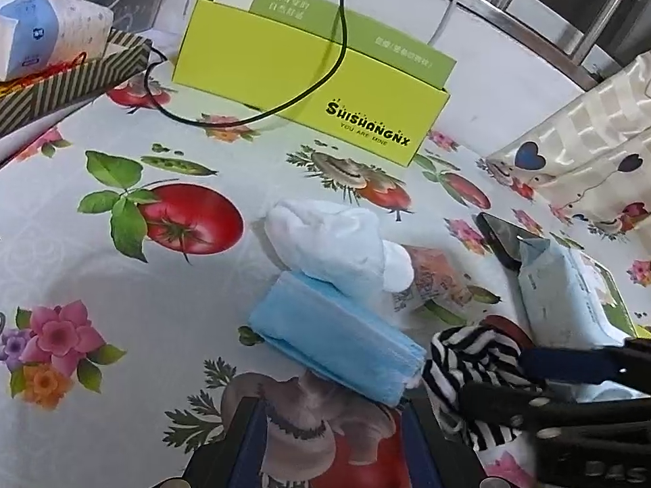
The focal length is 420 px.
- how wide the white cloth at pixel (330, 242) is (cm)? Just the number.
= 4.2
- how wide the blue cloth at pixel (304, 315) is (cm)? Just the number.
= 4.0
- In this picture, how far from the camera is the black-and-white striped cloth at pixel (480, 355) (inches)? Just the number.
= 8.4
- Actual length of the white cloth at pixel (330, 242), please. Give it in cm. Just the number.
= 8.7
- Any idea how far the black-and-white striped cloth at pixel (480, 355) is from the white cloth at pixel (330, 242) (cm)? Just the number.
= 10.0
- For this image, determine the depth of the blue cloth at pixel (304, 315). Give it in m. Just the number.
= 0.191
